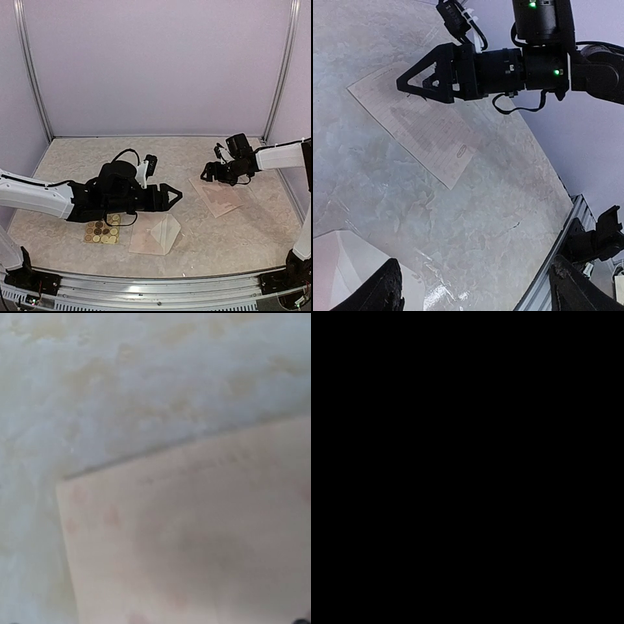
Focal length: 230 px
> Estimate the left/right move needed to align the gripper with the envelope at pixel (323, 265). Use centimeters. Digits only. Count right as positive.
-14.8
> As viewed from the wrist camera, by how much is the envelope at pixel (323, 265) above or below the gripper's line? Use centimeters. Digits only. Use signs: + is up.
-8.6
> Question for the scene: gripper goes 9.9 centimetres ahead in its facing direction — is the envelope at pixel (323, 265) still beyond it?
No
